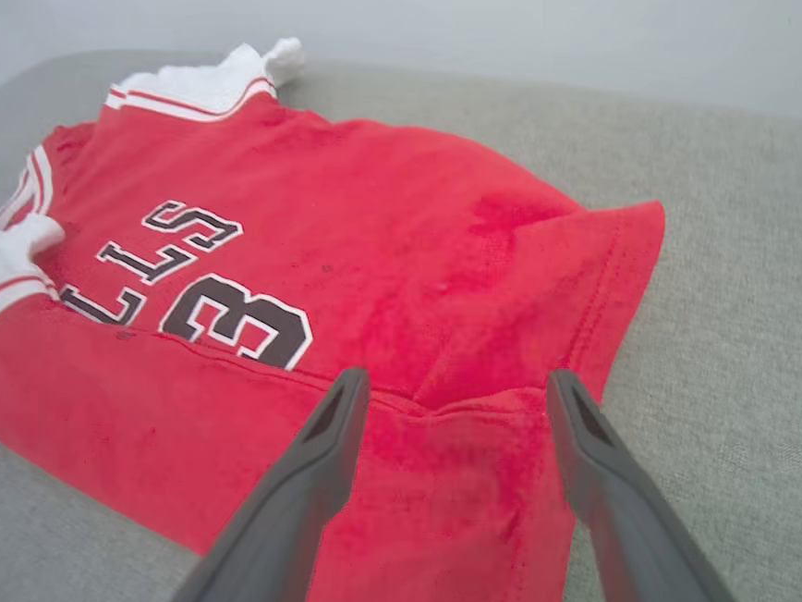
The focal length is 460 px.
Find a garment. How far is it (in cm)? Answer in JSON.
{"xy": [293, 245], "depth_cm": 24.1}
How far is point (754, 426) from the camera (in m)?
0.17
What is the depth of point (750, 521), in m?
0.16
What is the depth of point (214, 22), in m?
0.60
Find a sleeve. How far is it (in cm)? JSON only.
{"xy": [113, 402], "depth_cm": 20.5}
